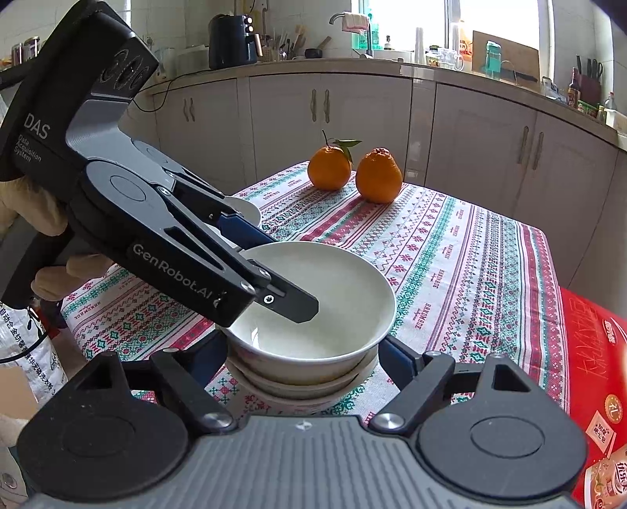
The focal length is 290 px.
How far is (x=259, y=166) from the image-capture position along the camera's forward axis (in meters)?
1.40

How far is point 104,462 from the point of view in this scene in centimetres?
3.4

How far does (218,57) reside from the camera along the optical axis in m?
1.13

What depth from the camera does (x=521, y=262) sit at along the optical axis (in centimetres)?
34.7

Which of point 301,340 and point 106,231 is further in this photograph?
point 301,340

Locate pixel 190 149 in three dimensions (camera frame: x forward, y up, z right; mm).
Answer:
(1584, 730, -694)

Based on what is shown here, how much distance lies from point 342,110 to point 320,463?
47.21 inches

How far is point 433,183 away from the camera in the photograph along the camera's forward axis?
3.316ft

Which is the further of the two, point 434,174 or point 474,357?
point 434,174

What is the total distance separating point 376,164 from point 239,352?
0.40m

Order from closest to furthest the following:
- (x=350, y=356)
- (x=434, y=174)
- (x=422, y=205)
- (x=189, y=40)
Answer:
(x=350, y=356)
(x=422, y=205)
(x=434, y=174)
(x=189, y=40)

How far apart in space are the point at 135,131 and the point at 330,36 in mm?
1311

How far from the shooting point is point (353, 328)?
179 millimetres

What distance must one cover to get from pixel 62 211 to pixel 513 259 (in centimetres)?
49.2

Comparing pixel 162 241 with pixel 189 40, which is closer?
pixel 162 241

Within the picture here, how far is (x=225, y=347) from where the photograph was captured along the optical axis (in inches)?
5.15

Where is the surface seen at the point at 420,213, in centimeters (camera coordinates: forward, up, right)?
(45.7, 9.3, 19.4)

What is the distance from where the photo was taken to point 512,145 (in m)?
0.76

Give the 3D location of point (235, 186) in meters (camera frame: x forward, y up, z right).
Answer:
(1.562, 0.461, -0.384)

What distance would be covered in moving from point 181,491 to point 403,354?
0.329 ft

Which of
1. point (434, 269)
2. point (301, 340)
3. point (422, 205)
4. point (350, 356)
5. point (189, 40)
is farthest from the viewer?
point (189, 40)

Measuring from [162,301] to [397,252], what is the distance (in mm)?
293

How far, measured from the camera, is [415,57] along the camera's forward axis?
107.1cm
